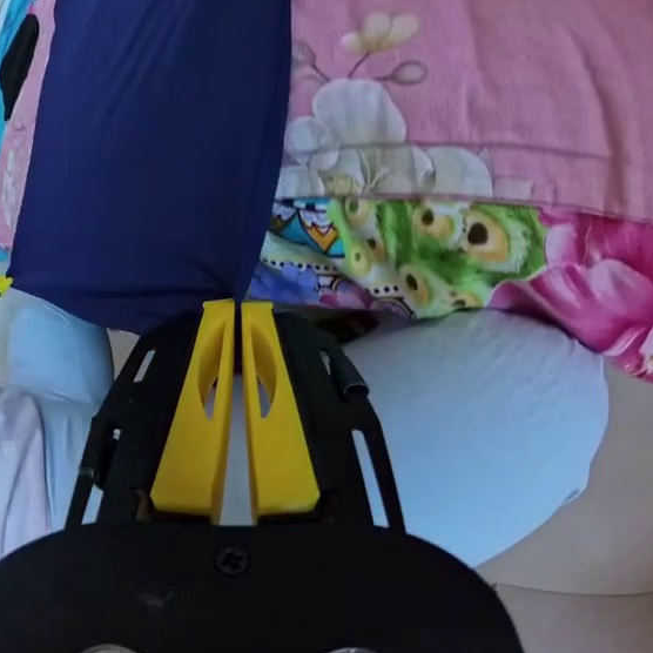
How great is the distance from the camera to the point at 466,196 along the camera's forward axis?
157mm

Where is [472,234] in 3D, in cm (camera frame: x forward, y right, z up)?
(16.1, 7.7, 4.5)

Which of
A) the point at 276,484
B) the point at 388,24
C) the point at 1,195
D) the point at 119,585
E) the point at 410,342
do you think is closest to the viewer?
the point at 119,585

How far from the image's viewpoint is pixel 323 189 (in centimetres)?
19.0

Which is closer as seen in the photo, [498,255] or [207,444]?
[207,444]

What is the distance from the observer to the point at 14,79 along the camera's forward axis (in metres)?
0.373

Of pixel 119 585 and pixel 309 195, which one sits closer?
pixel 119 585

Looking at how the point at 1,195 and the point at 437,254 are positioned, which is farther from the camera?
the point at 1,195

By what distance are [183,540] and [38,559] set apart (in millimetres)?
26

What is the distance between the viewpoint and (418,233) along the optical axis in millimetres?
175

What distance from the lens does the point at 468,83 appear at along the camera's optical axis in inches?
5.20

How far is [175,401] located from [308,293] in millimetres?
187

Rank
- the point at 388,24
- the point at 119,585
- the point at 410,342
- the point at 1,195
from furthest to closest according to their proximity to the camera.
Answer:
the point at 1,195 → the point at 410,342 → the point at 388,24 → the point at 119,585

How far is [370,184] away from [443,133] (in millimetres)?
50

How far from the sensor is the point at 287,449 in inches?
2.81

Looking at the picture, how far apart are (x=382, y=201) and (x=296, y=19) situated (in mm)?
132

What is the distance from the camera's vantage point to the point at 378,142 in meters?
0.164

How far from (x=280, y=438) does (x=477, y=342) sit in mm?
151

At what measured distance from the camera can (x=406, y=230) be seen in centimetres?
17.8

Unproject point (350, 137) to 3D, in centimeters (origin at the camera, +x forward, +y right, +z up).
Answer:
(16.8, 1.9, 10.4)

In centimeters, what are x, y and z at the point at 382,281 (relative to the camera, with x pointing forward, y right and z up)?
(20.7, 3.5, 2.8)

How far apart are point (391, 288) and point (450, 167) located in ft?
0.262

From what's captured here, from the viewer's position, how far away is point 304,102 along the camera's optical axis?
16.8 centimetres
